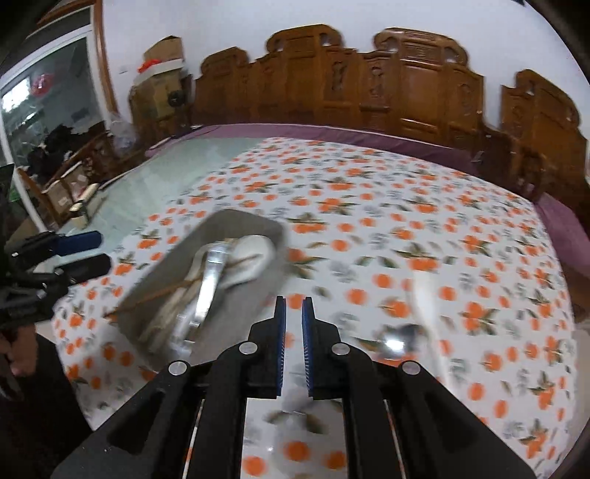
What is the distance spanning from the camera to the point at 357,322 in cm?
22.1

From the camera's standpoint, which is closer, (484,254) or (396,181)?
(484,254)

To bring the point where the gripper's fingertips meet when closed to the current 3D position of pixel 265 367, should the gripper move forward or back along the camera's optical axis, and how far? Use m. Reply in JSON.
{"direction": "back", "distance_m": 0.057}

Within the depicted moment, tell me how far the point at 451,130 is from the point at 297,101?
2.947ft

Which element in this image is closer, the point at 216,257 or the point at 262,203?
the point at 216,257

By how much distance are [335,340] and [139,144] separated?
2.06 m

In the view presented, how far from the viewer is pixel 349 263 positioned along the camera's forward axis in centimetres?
28.0

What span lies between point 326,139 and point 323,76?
0.48 meters

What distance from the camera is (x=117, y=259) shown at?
330 mm

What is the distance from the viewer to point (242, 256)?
27.2 centimetres

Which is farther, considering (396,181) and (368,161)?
(368,161)

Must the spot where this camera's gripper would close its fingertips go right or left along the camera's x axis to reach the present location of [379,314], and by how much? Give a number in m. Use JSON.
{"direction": "right", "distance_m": 0.091}

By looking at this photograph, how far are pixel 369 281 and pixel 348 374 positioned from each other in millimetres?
204

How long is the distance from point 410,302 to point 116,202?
30.00 inches

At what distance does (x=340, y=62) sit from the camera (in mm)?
929

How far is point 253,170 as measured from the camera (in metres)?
0.50

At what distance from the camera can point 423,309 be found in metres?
0.22

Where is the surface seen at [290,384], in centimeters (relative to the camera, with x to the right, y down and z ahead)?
(-0.3, 12.5, 18.2)

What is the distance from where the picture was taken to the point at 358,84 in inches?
37.54

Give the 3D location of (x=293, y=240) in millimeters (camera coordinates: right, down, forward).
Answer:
(0, -12, 320)

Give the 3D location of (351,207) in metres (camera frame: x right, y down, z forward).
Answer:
(0.096, -0.068, 0.363)

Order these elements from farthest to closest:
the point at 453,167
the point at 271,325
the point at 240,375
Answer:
the point at 453,167
the point at 271,325
the point at 240,375

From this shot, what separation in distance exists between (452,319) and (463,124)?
3.652 feet

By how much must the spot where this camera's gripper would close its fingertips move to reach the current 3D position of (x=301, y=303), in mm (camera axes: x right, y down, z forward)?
(7, 23, 117)

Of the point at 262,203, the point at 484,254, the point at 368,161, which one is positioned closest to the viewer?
the point at 484,254

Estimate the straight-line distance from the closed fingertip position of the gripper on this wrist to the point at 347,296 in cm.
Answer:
13.2

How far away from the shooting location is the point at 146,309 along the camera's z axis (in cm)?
22.7
